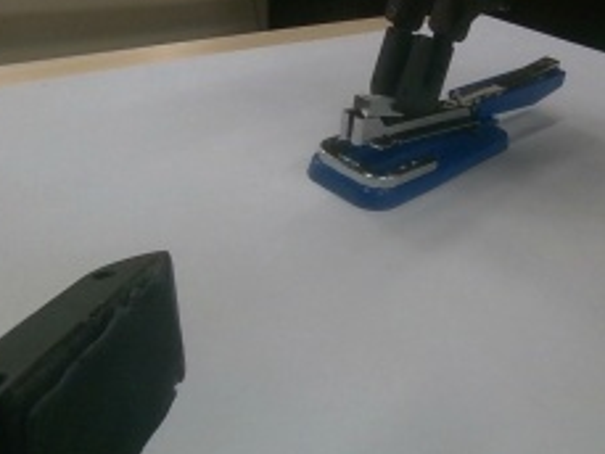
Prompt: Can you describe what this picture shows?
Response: An opened blue and silver stapler sits on a white surface with dark gripper fingers touching it from above, and another dark gripper part shows at the lower left.

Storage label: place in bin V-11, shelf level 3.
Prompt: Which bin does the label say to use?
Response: The label says to use bin V-11.

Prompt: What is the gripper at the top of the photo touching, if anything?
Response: A blue stapler

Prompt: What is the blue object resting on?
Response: A white surface

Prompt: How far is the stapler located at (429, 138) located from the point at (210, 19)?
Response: around 157.2 centimeters

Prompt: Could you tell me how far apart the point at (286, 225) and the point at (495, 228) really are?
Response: around 10.4 centimeters

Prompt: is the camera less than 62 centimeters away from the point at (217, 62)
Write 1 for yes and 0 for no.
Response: 1

